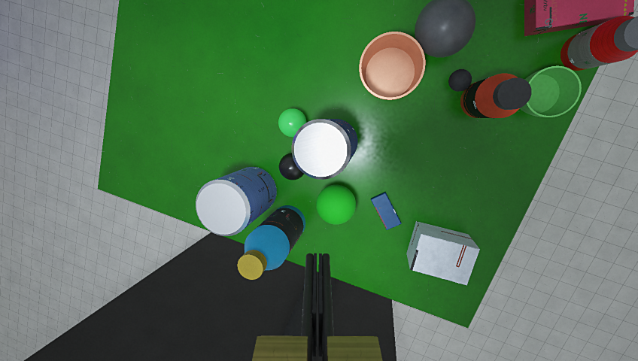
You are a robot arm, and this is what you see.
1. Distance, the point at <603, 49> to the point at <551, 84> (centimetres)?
7.1 centimeters
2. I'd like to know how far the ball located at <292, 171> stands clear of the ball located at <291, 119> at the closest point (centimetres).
2.3 centimeters
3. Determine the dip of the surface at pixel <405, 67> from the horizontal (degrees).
0 degrees
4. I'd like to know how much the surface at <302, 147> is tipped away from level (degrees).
0 degrees
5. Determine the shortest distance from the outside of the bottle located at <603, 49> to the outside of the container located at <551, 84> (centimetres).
1.4 centimeters
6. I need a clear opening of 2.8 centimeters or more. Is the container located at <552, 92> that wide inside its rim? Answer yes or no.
yes
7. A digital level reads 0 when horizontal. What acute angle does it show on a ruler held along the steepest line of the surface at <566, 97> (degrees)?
84 degrees
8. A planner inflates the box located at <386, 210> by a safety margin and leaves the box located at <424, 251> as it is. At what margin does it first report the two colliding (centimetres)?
2.0 centimeters
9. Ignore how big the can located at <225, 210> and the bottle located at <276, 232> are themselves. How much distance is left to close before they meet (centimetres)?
0.9 centimeters
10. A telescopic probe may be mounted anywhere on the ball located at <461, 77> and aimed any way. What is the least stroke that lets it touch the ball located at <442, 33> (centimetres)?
2.1 centimeters
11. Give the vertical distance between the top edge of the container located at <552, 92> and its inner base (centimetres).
3.3 centimeters
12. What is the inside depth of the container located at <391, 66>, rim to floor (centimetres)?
5.6 centimeters
